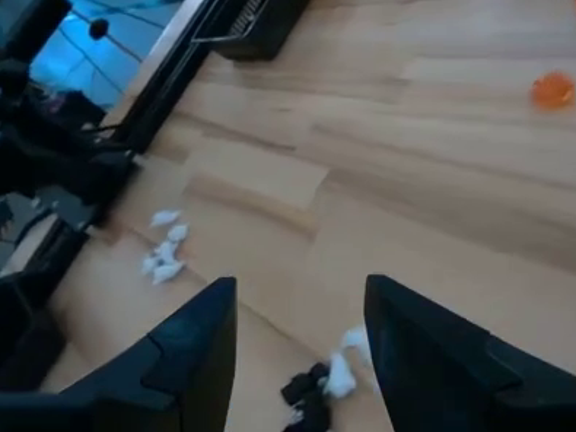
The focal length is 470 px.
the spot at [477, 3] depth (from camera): 40.1 cm
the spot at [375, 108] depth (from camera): 41.1 cm
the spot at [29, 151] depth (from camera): 39.1 cm
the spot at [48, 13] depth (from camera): 91.4 cm
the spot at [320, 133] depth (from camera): 43.6 cm
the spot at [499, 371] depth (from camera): 6.5 cm
